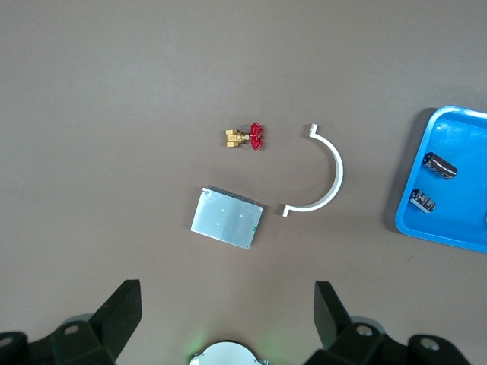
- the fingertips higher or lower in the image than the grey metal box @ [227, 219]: lower
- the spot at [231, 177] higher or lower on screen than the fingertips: higher
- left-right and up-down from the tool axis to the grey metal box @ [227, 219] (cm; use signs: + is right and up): [-3, -5]
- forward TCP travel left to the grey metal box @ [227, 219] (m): 0.44
